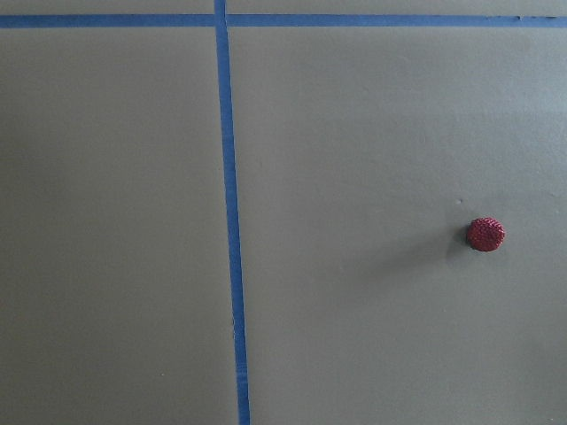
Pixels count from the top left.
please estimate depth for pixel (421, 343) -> 37.5 centimeters
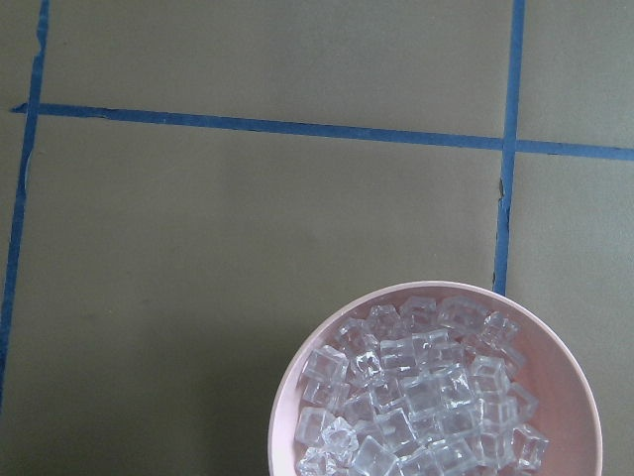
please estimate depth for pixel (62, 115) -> 39.0 centimeters
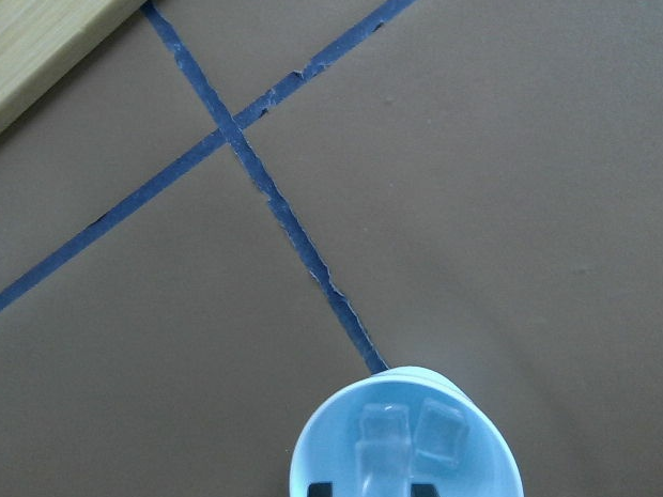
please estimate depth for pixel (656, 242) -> 22.6 centimeters
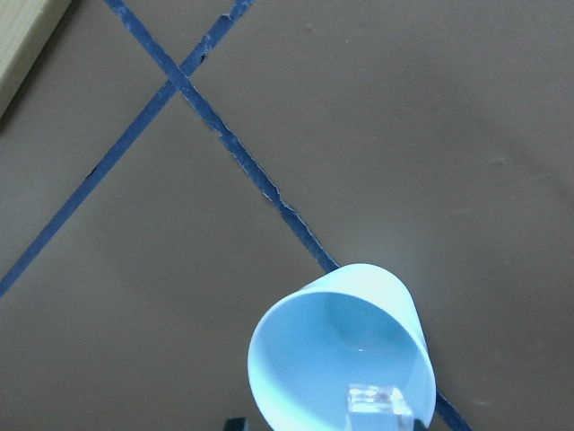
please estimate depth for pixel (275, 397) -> 18.7 centimeters
